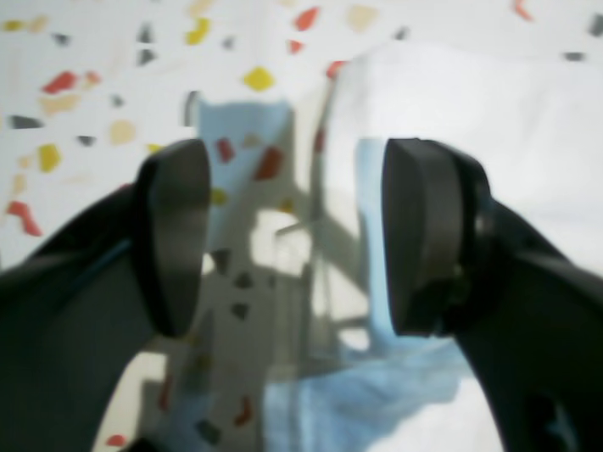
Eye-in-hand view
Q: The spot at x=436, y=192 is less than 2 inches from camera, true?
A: No
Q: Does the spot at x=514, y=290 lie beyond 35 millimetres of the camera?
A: Yes
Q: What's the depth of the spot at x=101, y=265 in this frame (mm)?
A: Around 76 millimetres
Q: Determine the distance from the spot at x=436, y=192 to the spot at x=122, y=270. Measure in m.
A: Around 0.057 metres
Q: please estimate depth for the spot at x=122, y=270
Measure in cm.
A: Around 8.2 centimetres
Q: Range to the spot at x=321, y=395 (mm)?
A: Around 164 millimetres
